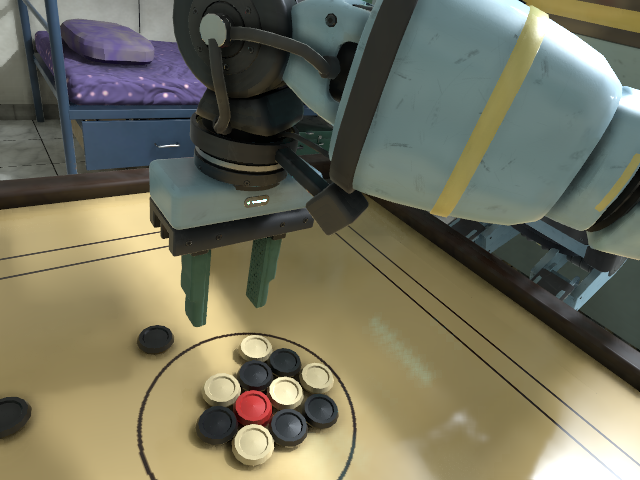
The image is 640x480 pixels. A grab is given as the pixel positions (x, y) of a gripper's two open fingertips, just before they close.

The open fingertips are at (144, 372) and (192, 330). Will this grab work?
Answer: No

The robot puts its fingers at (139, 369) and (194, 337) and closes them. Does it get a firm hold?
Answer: No

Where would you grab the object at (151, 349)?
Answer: [[123, 345], [186, 339]]

